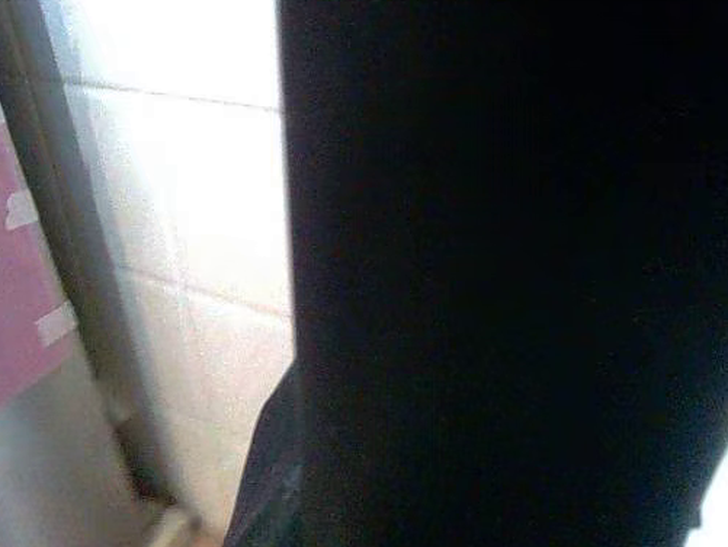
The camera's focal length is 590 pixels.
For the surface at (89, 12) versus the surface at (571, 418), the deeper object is the surface at (89, 12).
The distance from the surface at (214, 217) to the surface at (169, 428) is 404 mm.
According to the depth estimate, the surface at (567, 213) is 54 mm from the camera.
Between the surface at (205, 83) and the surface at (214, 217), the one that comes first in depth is the surface at (205, 83).
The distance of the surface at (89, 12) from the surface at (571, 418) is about 615 mm.
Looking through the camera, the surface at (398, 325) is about 62 mm away.
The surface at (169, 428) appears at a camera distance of 858 mm.
